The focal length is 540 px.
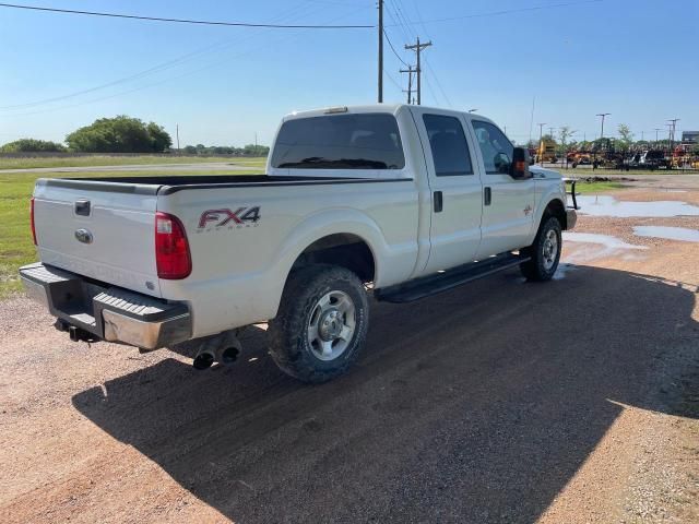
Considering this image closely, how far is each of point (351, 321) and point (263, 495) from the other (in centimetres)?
167

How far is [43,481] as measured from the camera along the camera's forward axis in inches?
116

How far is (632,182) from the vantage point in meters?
27.9

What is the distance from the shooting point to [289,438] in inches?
132

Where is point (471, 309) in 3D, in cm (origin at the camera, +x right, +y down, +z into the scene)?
(135, 53, 602)

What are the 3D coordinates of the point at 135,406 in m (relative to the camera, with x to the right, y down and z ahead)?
(-1.49, 1.01, 3.79)

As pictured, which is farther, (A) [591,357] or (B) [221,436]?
(A) [591,357]

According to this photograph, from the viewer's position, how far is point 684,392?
3.96 meters

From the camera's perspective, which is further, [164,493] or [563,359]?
[563,359]

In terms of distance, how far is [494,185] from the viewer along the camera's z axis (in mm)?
5793

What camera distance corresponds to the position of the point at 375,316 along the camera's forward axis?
229 inches

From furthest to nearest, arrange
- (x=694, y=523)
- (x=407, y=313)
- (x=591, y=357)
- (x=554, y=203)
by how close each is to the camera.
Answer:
(x=554, y=203) → (x=407, y=313) → (x=591, y=357) → (x=694, y=523)

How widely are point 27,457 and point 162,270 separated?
1383 millimetres

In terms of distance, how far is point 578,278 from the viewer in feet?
24.2

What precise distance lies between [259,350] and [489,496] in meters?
2.55

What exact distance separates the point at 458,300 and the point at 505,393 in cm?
249

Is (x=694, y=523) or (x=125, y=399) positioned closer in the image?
(x=694, y=523)

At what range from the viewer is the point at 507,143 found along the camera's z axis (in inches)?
246

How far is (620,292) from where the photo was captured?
6.67 meters

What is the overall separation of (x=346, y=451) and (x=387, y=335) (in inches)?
81.4

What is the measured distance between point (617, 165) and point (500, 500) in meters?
45.3

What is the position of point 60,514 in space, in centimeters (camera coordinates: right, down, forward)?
(-143, 125, 268)

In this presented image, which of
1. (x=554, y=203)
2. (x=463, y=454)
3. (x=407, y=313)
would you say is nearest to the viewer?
(x=463, y=454)
